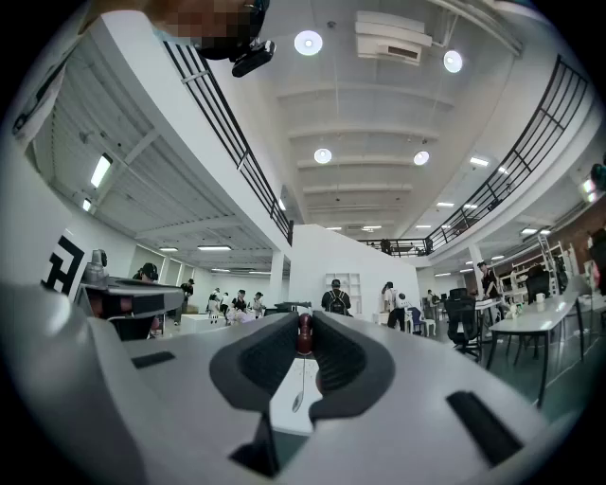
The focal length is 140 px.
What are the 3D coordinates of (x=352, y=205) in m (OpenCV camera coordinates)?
(2.941, -2.303, 8.451)

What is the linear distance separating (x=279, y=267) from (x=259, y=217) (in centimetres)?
162.3

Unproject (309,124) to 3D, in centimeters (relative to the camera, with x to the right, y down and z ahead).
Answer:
(14.8, -429.4, 435.6)

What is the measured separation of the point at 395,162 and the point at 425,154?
6.769 feet

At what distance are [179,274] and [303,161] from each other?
826.0 cm

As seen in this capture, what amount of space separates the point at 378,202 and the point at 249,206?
8.024 metres

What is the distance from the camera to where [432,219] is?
754.2 centimetres

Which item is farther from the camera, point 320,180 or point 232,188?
point 320,180

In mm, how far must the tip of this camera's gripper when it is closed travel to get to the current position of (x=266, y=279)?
7412

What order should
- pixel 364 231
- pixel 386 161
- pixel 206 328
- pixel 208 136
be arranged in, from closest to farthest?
1. pixel 208 136
2. pixel 206 328
3. pixel 386 161
4. pixel 364 231

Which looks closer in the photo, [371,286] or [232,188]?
[232,188]

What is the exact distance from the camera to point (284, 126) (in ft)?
14.455

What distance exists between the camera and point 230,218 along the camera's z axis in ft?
9.312

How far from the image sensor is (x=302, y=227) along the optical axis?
5.464 metres

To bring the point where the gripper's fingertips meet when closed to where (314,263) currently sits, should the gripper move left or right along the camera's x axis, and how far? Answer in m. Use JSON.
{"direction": "right", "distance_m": 0.336}

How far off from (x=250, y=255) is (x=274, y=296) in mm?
2074

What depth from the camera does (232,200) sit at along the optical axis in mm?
1986

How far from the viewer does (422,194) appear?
6074mm

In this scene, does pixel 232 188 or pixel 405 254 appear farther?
pixel 405 254

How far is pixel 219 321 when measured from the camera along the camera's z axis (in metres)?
4.369

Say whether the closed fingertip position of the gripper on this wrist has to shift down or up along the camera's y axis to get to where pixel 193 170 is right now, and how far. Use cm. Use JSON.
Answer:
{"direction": "up", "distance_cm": 95.3}

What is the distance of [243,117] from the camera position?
2.539 metres

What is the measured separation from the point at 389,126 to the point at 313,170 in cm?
375.6

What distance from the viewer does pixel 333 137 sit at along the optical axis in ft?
15.950

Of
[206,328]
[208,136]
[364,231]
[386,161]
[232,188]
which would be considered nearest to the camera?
[208,136]

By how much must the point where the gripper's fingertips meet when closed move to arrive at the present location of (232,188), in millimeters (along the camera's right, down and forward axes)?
(-1102, -883, 1868)

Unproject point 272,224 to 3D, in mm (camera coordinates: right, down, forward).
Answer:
(-839, -467, 3584)
